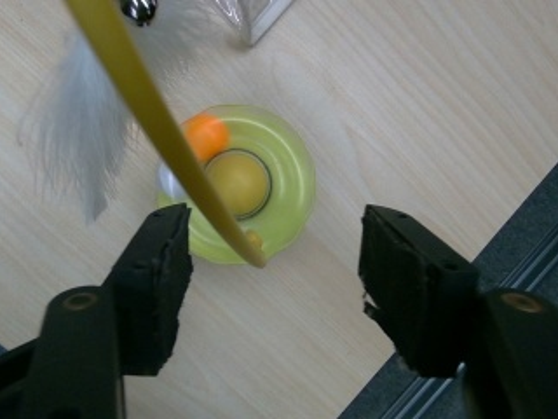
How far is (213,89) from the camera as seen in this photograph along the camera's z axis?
0.802 feet

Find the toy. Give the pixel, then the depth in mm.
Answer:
(283, 187), 203 mm

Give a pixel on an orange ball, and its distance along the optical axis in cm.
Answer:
(206, 135), 19.1 cm

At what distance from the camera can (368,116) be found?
27.3 cm

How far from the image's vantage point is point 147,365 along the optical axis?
7.2cm

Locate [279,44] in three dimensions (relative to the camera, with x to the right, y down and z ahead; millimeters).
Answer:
(0, -110, 254)

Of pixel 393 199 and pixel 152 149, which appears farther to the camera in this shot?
pixel 393 199

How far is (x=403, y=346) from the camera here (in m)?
0.08

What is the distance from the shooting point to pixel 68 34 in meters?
0.22

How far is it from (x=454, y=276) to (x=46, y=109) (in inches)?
9.41

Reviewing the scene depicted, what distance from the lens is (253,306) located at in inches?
10.25

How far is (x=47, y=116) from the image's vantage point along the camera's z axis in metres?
0.22

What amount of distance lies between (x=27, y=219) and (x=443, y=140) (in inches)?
11.40

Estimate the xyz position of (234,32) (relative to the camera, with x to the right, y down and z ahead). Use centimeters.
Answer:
(-2.9, -11.6, 24.5)

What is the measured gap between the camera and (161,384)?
9.77 inches

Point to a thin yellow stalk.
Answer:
(135,79)

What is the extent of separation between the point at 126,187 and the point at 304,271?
0.435 feet

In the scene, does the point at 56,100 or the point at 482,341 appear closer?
the point at 482,341

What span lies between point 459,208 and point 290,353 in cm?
16.5

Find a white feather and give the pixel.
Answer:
(77, 140)
